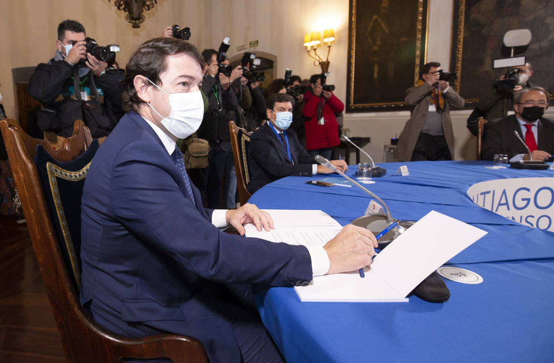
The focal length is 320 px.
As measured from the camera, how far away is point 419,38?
484cm

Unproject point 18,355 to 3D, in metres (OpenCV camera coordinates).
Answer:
(-1.17, 0.79, 1.46)

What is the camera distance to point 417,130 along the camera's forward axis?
3906 mm

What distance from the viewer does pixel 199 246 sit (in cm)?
66

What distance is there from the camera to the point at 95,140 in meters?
1.07

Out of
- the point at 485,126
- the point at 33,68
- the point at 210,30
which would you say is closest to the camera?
the point at 485,126

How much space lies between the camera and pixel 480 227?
1002 millimetres

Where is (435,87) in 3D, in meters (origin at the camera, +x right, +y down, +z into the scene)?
(1.91, -1.13, 3.90)

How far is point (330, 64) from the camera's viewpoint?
5.75 metres

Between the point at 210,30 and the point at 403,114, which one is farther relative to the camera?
the point at 210,30

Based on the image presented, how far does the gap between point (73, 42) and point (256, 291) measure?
2.46 meters

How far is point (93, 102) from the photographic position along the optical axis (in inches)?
95.5

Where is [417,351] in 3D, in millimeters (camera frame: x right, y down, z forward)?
(201, 244, 463)

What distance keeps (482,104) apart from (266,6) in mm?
4449

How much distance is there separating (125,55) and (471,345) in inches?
277

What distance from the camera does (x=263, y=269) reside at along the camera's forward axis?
665 mm

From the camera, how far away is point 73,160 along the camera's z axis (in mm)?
904

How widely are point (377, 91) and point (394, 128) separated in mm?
687

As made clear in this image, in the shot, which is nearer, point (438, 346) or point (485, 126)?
point (438, 346)

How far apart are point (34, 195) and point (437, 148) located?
4.05m

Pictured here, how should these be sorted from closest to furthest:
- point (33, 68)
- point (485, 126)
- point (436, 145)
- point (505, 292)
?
point (505, 292) → point (485, 126) → point (436, 145) → point (33, 68)

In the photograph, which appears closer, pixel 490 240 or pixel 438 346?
pixel 438 346

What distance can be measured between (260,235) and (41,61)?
5.70 meters
